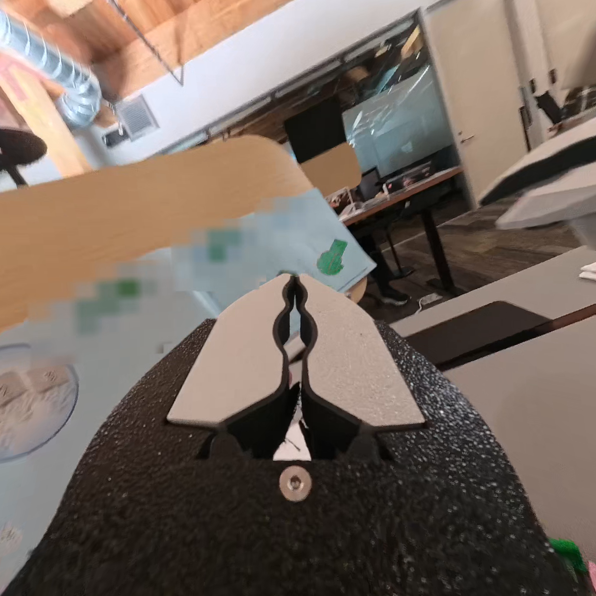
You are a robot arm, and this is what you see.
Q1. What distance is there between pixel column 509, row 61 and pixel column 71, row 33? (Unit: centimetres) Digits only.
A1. 478.0

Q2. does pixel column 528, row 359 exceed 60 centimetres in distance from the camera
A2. no

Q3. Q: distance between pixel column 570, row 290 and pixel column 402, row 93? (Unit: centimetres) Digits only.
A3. 394.0

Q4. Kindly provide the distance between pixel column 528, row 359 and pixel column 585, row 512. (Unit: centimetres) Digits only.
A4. 17.1

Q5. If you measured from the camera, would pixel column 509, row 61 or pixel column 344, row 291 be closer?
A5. pixel column 344, row 291

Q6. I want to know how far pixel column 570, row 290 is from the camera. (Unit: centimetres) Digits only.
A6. 41.2

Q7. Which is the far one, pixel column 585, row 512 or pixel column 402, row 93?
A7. pixel column 402, row 93

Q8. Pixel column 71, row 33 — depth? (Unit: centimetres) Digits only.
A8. 254.6

